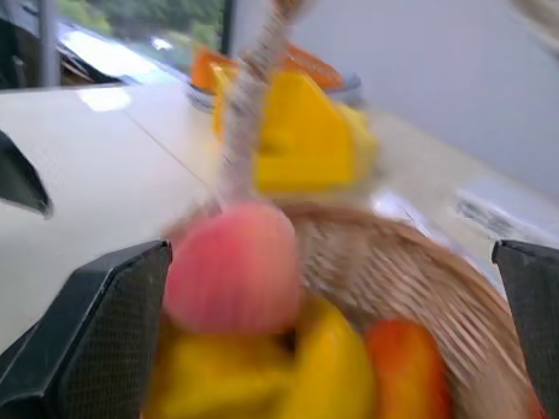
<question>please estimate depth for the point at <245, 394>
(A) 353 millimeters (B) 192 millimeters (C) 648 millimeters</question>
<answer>(B)</answer>
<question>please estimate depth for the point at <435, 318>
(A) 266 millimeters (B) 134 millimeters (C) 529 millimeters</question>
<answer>(A)</answer>
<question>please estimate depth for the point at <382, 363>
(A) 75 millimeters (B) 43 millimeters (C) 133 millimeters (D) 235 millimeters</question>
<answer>(D)</answer>
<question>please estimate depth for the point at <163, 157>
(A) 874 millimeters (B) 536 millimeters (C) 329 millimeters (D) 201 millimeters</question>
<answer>(B)</answer>
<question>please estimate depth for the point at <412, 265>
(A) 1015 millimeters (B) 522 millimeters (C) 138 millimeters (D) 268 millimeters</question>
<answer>(D)</answer>
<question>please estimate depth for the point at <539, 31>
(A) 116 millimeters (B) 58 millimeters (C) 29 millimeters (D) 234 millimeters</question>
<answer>(A)</answer>
